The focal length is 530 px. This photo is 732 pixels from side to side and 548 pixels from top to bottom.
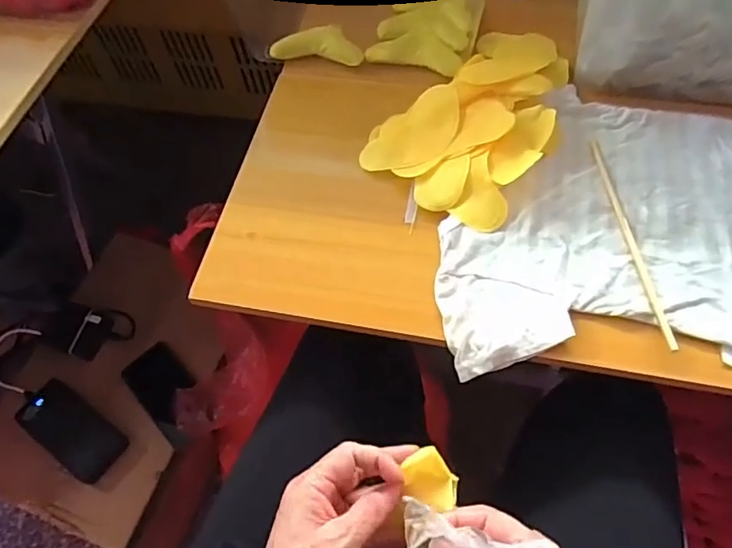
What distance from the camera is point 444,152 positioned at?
52.1cm

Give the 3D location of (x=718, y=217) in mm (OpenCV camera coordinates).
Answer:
(321, -52, 482)

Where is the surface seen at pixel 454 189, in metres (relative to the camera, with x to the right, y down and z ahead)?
(0.084, -0.080, 0.502)

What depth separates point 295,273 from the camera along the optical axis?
490 millimetres

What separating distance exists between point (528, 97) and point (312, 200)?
9.55 inches

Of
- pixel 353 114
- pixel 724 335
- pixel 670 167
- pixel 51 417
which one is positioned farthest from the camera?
pixel 51 417

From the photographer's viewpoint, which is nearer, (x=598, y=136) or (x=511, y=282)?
(x=511, y=282)

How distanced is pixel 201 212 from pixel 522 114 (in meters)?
0.393

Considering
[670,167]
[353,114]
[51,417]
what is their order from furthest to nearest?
[51,417]
[353,114]
[670,167]

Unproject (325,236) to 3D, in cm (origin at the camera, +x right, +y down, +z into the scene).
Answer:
(-3.9, -3.6, 50.9)

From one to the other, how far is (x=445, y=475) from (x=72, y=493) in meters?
0.580

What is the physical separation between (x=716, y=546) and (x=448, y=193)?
605mm

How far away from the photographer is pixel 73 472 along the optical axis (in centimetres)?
70.9

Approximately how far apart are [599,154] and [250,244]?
1.163 ft

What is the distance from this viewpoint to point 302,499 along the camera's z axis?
33.0 cm

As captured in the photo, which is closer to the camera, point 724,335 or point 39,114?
point 724,335

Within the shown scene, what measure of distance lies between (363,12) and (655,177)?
394 millimetres

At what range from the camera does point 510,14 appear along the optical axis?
640 millimetres

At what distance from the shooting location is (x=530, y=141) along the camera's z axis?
0.511 m

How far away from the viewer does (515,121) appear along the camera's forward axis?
515mm

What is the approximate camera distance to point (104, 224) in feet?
3.535

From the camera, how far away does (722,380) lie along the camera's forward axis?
0.411m

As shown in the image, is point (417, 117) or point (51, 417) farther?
point (51, 417)
